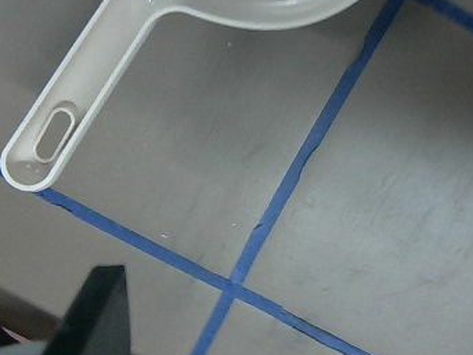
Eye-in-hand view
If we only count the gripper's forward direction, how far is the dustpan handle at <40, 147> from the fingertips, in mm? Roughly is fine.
Approximately 187 mm.
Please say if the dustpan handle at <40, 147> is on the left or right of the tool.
Left.
